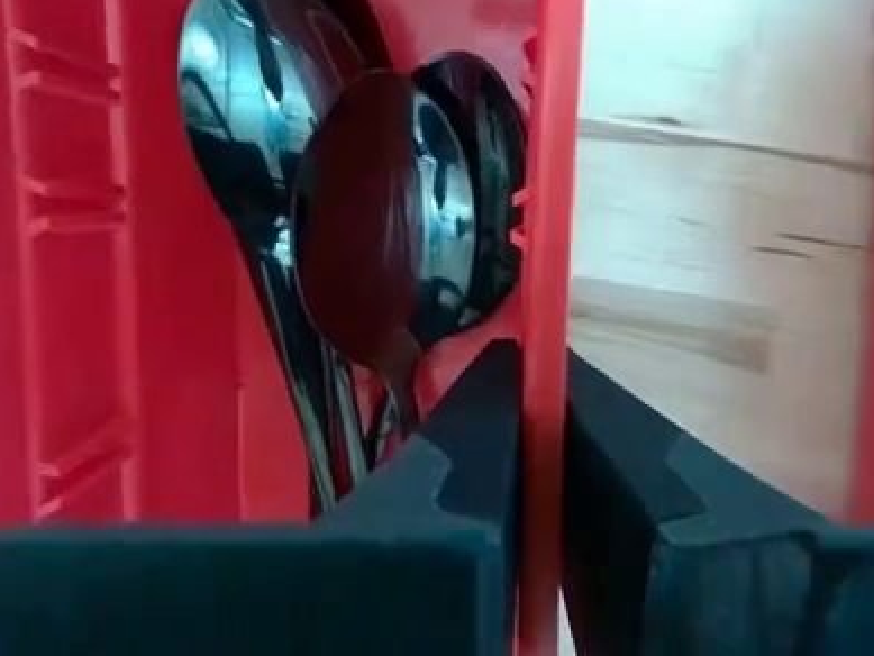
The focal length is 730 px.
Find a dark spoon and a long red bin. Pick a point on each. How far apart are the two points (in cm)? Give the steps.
Dark spoon: pixel (383, 214), depth ≈ 14.2 cm
Long red bin: pixel (73, 394), depth ≈ 13.2 cm
Gap across the image ≈ 6.4 cm
Depth gap = 14.2 - 13.2 = 1.0 cm
Straight-line distance = sqrt(gap across the image^2 + depth gap^2) = sqrt(6.4^2 + 1.0^2) = 6.5 cm
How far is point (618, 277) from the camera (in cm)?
20.5
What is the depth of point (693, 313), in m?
0.203
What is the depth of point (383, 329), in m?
0.144
